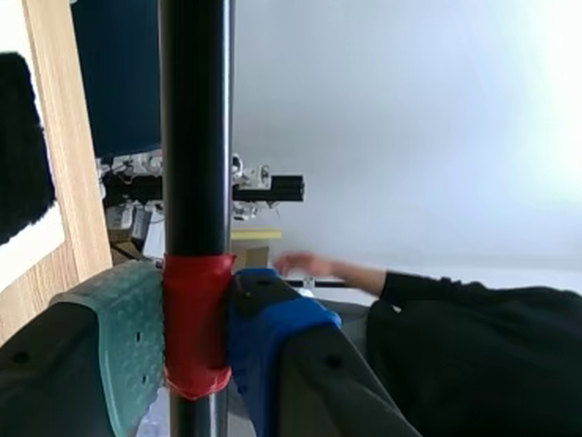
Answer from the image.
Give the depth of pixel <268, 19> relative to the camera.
59.2 in
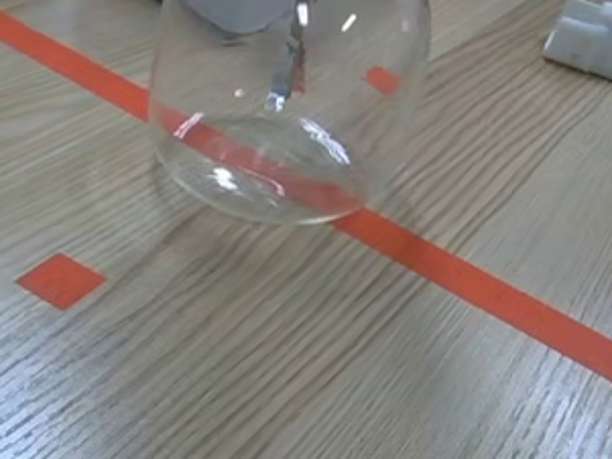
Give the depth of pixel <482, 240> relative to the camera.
11.9 in
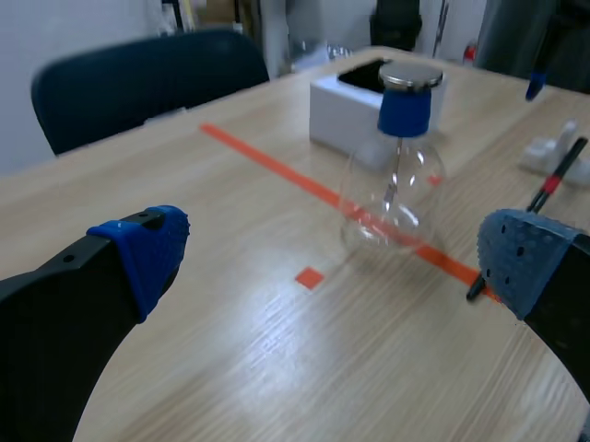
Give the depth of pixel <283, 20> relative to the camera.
94.4 in
